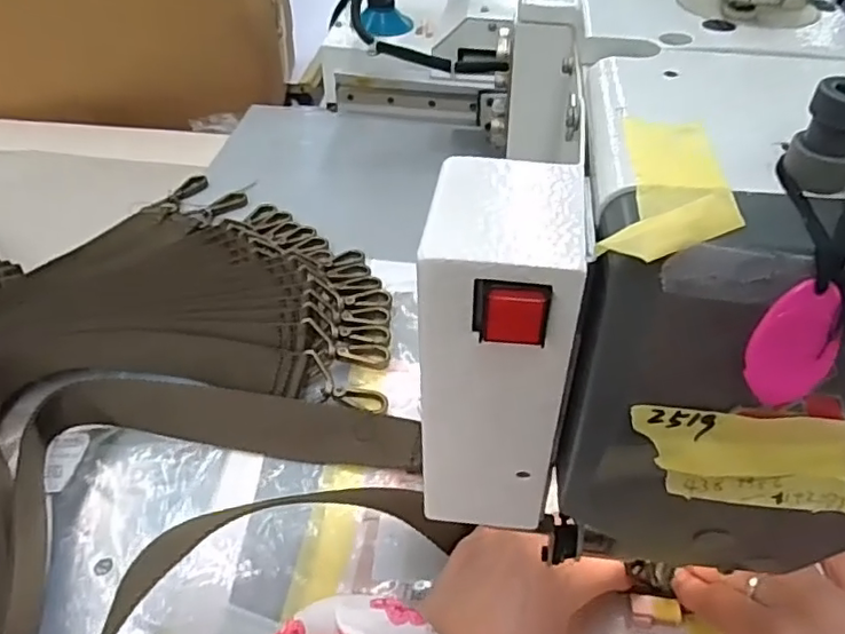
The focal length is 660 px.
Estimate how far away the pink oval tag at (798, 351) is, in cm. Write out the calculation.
Edge pixels: (838, 287), (757, 400)
Actual size ≈ 3.4 cm
Apparent size = √((838 - 757)² + (400 - 287)²) = 139 px
Distance from the camera = focal length · actual size / apparent size = 660 · 3.4 / 139 = 16.1 cm
